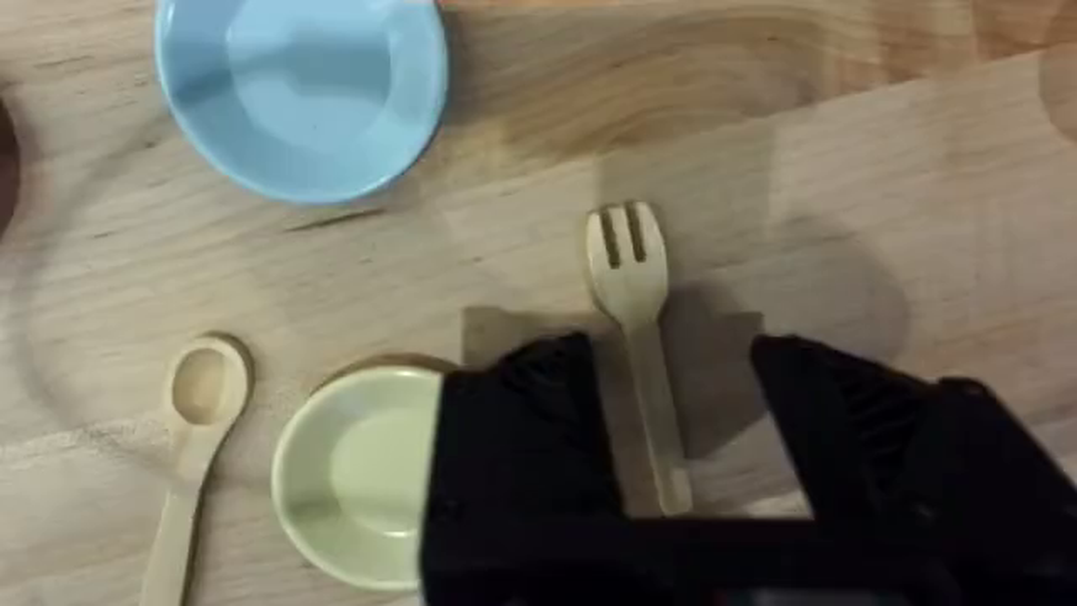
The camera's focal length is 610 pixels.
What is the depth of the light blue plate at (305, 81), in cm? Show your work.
Physical size ≈ 7.5 cm
Edges: (169, 101), (443, 101)
Size in pixels = 443 - 169 = 274 px
Distance = focal length × physical size / size in pixels = 610 × 7.5 / 274 = 16.7 cm
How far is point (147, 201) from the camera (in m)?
0.185
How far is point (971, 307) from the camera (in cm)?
22.1
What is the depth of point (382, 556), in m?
0.210
